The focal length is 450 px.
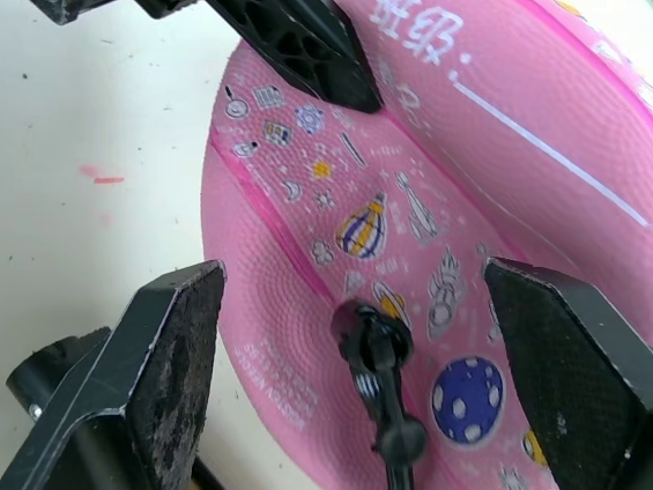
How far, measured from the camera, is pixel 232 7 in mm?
138

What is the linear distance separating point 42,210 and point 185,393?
189 mm

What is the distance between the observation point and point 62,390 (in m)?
0.059

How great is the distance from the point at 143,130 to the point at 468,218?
7.51 inches

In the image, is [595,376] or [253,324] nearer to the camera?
[595,376]

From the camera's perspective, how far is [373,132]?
148 millimetres

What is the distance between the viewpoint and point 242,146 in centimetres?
15.3

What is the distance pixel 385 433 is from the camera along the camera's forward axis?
0.378 ft

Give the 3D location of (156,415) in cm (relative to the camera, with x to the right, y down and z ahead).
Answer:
(-2.4, 2.4, 6.3)

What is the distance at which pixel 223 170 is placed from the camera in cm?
15.3

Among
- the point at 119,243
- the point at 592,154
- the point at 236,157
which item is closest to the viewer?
the point at 592,154

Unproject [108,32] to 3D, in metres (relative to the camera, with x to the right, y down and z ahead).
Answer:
(-0.132, -0.128, 0.268)

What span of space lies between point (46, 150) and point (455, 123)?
212 mm

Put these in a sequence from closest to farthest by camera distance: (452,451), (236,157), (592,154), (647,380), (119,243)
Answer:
(647,380) < (592,154) < (452,451) < (236,157) < (119,243)

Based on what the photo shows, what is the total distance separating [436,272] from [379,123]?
1.99 inches

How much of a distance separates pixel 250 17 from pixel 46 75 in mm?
175

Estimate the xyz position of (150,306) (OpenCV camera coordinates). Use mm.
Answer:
(-27, 10, 70)

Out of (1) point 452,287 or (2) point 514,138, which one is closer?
(2) point 514,138

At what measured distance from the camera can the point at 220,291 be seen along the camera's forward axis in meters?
0.106

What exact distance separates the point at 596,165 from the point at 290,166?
9.0 centimetres

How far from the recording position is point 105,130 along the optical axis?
0.243 m

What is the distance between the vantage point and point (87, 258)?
0.213m

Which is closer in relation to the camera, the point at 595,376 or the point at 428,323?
the point at 595,376
